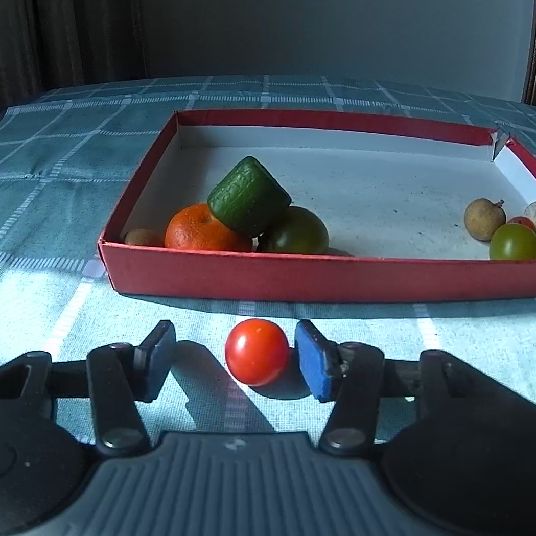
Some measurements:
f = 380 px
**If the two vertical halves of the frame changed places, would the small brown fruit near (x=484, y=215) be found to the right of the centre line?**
No.

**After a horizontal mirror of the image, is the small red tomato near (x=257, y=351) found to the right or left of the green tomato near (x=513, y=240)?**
Right.

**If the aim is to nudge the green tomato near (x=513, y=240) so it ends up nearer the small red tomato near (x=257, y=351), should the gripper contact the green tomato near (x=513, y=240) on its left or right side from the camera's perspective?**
Right.

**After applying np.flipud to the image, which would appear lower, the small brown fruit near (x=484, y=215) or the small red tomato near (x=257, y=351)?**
The small brown fruit.

